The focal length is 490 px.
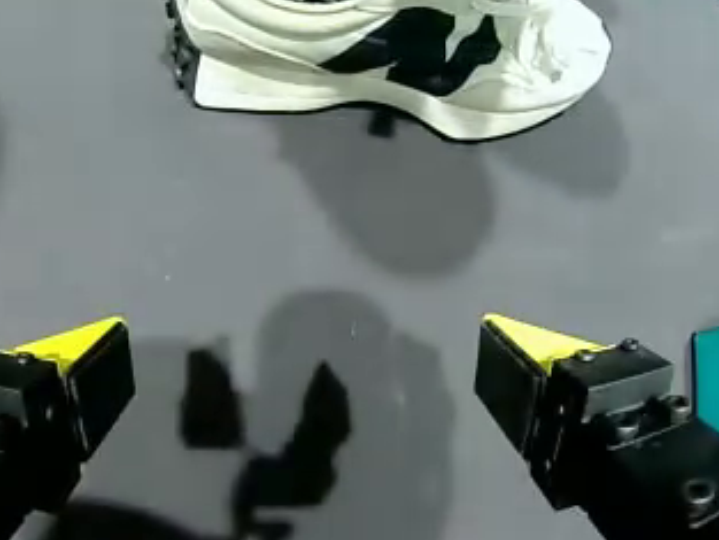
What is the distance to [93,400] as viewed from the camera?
0.290ft

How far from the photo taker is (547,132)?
313 mm

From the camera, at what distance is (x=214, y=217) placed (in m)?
0.252

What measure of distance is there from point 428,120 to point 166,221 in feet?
0.534

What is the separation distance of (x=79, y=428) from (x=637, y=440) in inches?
3.83

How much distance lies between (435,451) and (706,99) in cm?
40.8

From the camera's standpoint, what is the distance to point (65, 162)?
0.236 m

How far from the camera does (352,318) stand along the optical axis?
259 mm

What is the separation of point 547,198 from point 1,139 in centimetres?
34.7

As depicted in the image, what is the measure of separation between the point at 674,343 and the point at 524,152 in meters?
0.185

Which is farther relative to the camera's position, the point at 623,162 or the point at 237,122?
the point at 623,162

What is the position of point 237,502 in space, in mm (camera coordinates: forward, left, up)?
(226, 57, -123)

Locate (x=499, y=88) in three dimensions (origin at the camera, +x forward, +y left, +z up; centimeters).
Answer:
(26.1, -8.4, 10.1)

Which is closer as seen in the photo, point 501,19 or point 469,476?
point 501,19

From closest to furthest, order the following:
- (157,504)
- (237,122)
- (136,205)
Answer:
(157,504), (136,205), (237,122)

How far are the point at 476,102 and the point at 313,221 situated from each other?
11.8cm

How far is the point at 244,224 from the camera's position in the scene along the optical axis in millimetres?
255

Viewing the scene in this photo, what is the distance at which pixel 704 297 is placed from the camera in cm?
31.9

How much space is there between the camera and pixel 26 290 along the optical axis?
0.219 metres

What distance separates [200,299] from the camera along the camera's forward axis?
0.242 m

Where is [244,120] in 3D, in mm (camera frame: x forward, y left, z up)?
(266, 66, 85)

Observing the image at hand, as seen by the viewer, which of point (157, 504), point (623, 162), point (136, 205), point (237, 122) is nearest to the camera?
point (157, 504)
